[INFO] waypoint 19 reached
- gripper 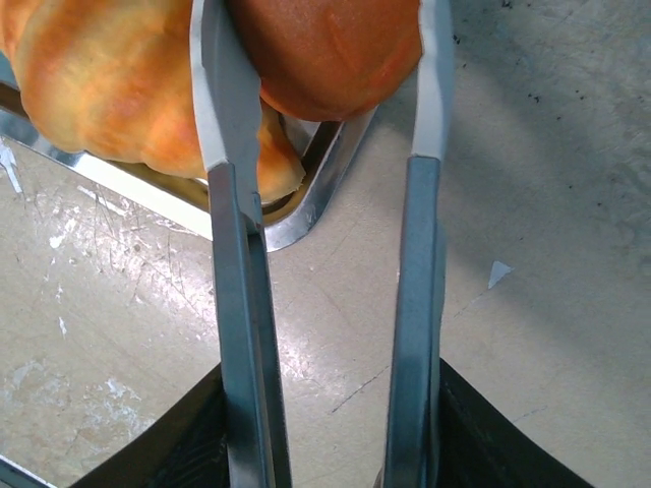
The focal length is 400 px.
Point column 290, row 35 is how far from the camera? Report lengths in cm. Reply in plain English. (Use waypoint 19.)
Point column 290, row 35 is at a depth of 11.8cm.
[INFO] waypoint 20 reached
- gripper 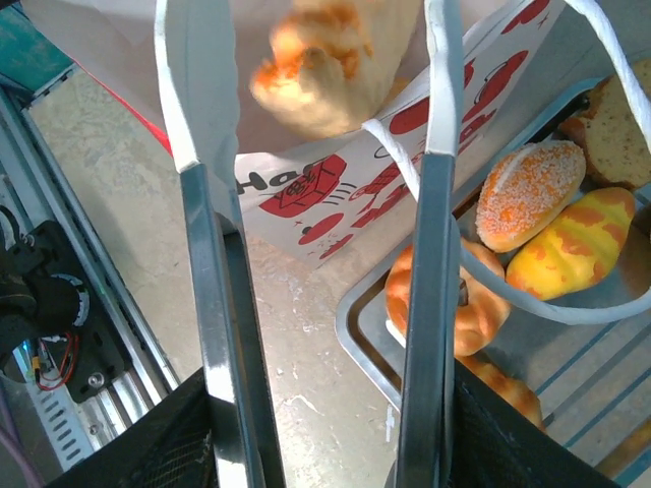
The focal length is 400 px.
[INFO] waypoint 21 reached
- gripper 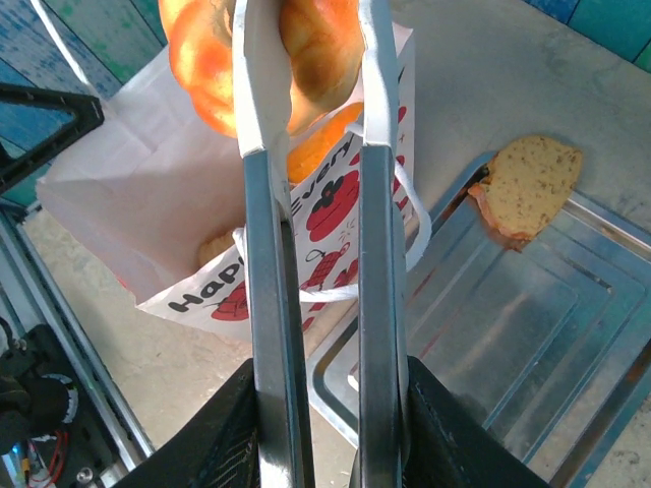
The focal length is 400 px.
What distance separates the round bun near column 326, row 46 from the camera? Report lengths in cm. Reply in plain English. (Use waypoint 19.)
By my estimate, the round bun near column 326, row 46 is 11.9cm from the camera.
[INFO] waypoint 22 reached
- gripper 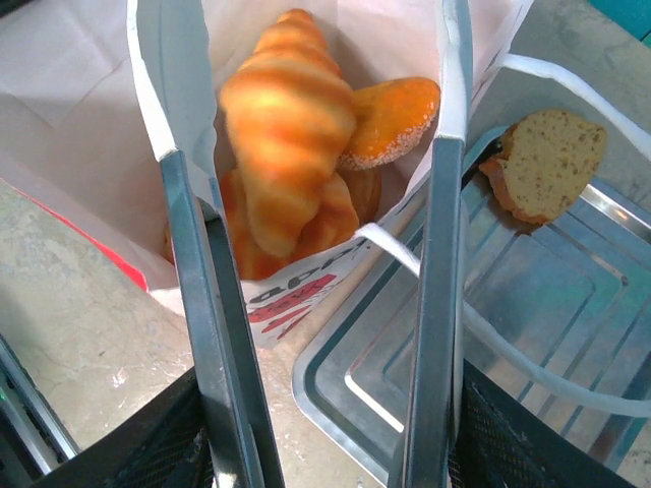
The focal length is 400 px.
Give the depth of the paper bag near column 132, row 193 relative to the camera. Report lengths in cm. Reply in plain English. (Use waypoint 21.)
Seen from the camera, the paper bag near column 132, row 193 lies at a depth of 28.8cm.
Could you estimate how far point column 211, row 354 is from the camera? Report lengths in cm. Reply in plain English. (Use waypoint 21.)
From where the picture was taken, point column 211, row 354 is about 45.2cm away.
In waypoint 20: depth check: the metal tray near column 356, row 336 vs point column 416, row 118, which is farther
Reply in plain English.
Between point column 416, row 118 and the metal tray near column 356, row 336, the one that lies farther from the camera is the metal tray near column 356, row 336.
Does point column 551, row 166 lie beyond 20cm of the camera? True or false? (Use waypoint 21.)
true
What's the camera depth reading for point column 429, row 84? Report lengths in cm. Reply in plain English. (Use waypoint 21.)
Point column 429, row 84 sits 50.9cm from the camera.
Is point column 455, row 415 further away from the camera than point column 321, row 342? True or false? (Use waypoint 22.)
false
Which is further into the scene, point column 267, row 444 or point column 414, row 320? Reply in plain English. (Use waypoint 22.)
For point column 267, row 444 versus point column 414, row 320, the deeper object is point column 414, row 320.
